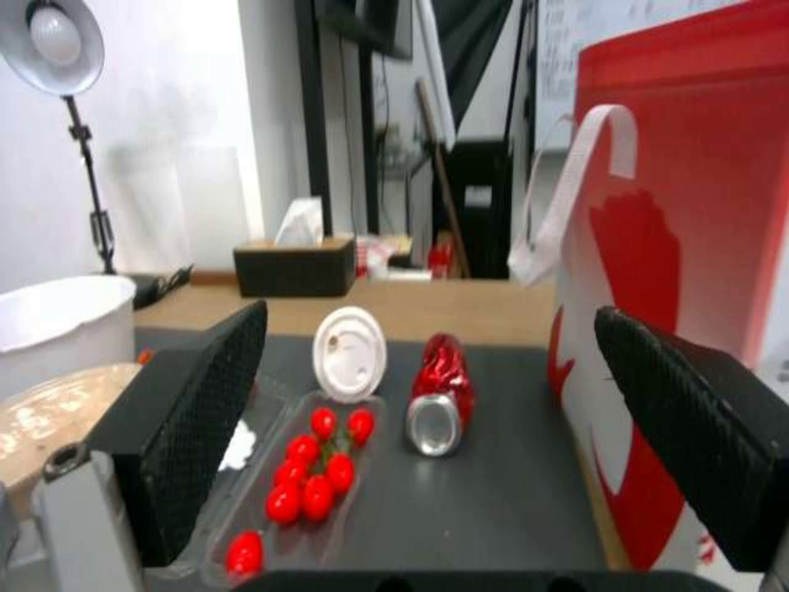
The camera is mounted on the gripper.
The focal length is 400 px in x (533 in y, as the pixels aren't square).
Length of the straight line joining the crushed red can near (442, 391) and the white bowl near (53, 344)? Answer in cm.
Straight line: 47 centimeters.

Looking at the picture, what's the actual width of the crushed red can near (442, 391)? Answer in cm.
Just about 7 centimeters.

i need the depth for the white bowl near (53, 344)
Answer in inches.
It's 19 inches away.

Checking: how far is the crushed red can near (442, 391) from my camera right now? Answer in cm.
The crushed red can near (442, 391) sits about 44 centimeters away.

